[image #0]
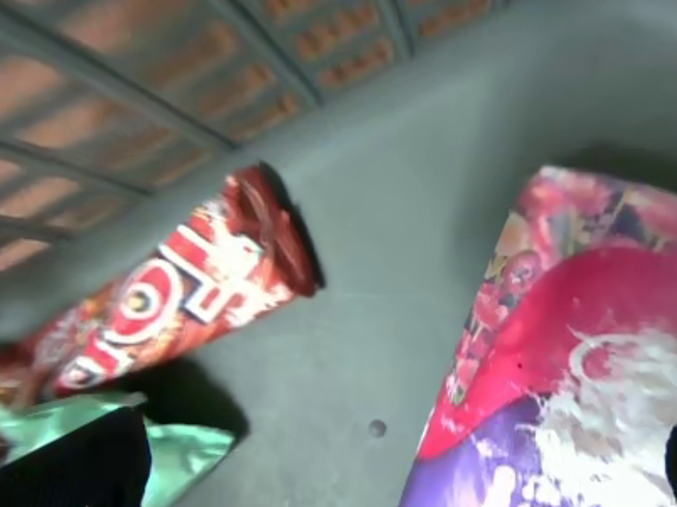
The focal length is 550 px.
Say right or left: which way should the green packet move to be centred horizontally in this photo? Right
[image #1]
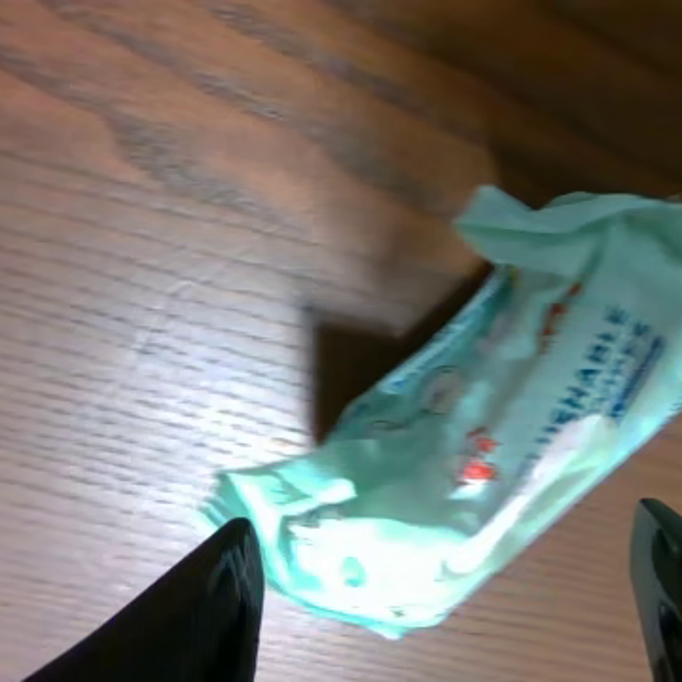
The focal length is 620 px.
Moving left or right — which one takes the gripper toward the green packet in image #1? Right
